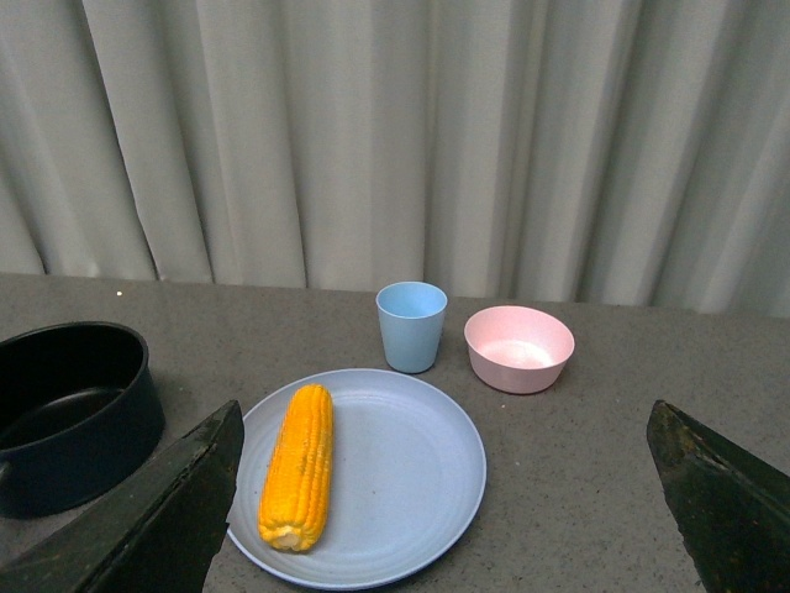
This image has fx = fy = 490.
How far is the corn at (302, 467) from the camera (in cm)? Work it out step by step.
Real span ≈ 4.8 cm
Opposite edges: (270, 461), (330, 473)
Span in pixels = √((330 - 270)² + (473 - 461)²) = 61 px
Distance from the camera = focal length · real span / span in pixels = 490 · 4.8 / 61 = 38.6 cm
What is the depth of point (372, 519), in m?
0.393
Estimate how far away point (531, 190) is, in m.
0.672
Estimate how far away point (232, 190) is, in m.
0.655
